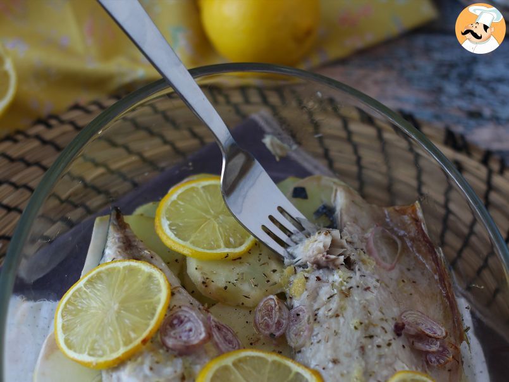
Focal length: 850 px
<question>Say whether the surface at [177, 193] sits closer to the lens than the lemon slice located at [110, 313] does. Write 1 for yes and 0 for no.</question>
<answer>0</answer>
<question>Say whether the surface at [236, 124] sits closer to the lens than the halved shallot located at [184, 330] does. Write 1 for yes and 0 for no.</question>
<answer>0</answer>
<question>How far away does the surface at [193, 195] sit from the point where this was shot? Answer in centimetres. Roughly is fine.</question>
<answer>Maybe 43 cm.</answer>
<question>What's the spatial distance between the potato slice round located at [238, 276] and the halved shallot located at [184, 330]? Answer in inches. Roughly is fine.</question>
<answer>2 in</answer>
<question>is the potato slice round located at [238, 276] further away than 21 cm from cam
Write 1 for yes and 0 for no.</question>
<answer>1</answer>
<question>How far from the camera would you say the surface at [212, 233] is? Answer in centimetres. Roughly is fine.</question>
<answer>Roughly 41 cm.</answer>
